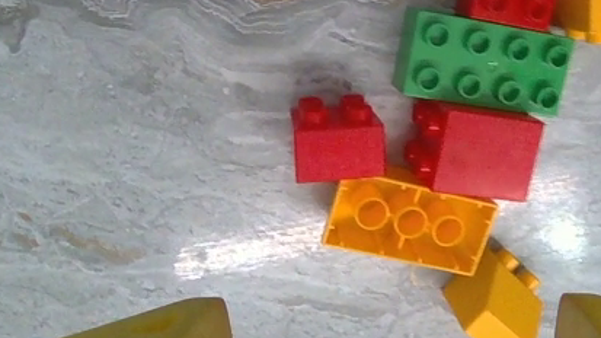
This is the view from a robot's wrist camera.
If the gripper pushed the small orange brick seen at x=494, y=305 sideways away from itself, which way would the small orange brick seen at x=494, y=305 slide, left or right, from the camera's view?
Right
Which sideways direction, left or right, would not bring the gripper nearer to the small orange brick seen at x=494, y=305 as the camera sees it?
Left
